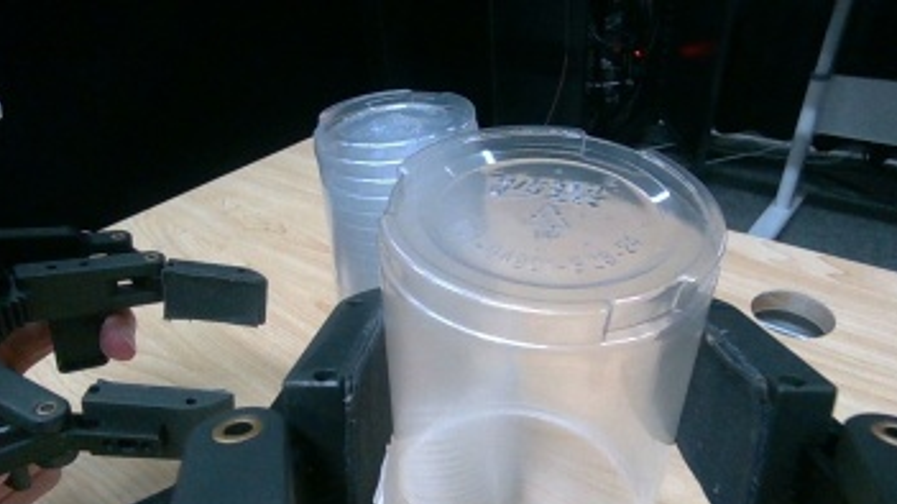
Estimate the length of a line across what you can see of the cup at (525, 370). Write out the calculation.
True span ≈ 4.3 cm
Endpoints: (388, 367), (687, 374)
Span in pixels = √((687 - 388)² + (374 - 367)²) = 299 px
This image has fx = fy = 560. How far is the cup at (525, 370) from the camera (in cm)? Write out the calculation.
Distance = focal length · true span / span in pixels = 560 · 4.3 / 299 = 8.1 cm
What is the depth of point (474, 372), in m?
0.070
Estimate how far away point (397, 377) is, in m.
0.080
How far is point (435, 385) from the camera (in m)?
0.074
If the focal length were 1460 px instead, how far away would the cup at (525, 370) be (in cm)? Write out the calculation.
Distance = focal length · true span / span in pixels = 1460 · 4.3 / 299 = 21.0 cm
